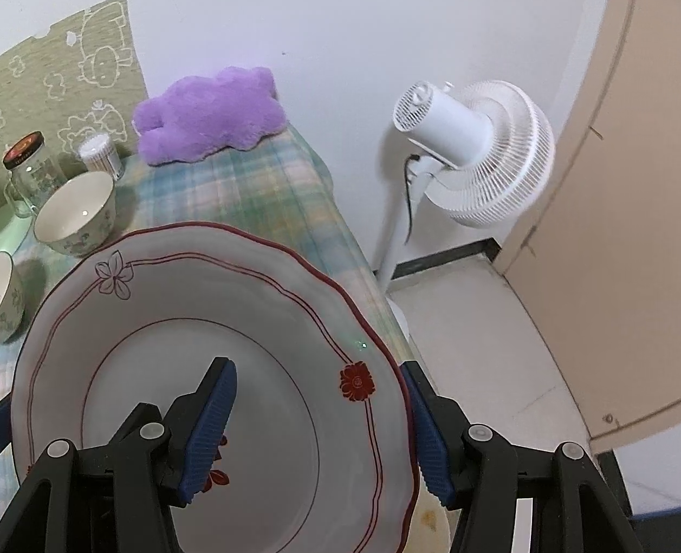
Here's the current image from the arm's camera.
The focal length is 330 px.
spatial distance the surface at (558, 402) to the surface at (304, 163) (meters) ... 1.18
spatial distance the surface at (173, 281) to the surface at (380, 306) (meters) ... 0.23
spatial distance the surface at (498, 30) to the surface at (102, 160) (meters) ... 0.80
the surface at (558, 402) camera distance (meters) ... 0.97
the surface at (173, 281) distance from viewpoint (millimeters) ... 124
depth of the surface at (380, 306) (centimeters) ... 33
